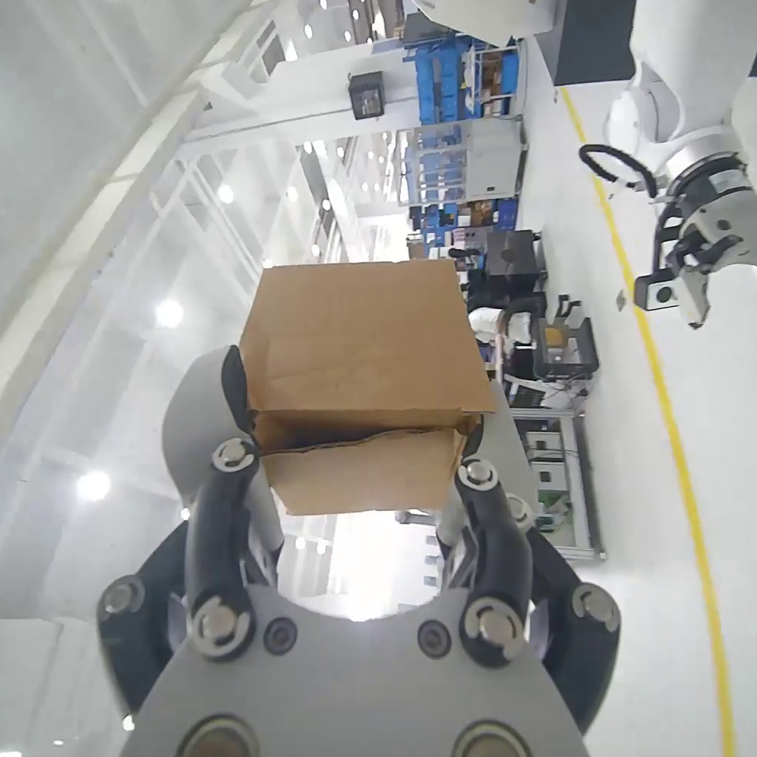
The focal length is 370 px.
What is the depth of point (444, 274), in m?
0.14
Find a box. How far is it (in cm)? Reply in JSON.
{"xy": [364, 366], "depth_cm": 11.4}
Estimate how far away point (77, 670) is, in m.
4.19
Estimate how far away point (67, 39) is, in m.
4.28
